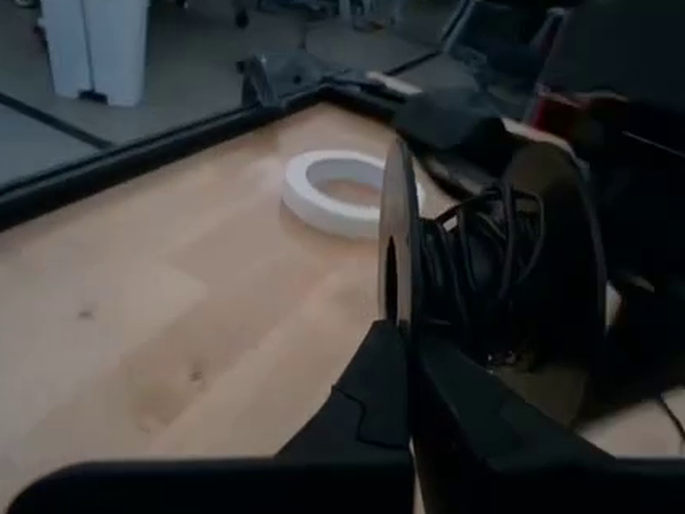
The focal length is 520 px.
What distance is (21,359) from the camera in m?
0.246

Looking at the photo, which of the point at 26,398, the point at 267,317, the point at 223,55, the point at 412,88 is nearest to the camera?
the point at 26,398

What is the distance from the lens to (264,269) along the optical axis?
336 mm

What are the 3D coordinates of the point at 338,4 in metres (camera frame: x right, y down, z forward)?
(-0.019, -1.294, 2.672)

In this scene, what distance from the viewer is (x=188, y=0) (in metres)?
4.162

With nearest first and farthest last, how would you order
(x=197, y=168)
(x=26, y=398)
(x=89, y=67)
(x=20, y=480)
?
(x=20, y=480) < (x=26, y=398) < (x=197, y=168) < (x=89, y=67)

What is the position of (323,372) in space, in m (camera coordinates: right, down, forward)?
(-0.010, 0.060, 0.274)

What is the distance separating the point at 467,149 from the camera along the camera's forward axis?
168 millimetres

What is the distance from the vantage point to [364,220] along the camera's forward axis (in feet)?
1.231

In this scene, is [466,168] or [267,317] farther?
[267,317]

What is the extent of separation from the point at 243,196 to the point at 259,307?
0.127 m

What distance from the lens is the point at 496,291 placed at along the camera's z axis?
11.2 centimetres

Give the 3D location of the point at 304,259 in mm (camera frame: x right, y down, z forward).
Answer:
(-25, 2, 352)

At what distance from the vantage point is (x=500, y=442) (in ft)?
0.199

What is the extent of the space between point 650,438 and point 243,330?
0.755 feet

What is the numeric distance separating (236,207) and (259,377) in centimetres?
16.2

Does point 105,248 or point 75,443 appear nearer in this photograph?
point 75,443

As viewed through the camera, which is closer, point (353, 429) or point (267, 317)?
point (353, 429)

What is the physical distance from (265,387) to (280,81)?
0.379m

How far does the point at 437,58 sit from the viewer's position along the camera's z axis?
3711 mm

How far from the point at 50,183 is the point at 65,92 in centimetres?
237.1

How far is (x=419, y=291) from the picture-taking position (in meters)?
0.099

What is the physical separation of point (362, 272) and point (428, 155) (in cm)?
18.7
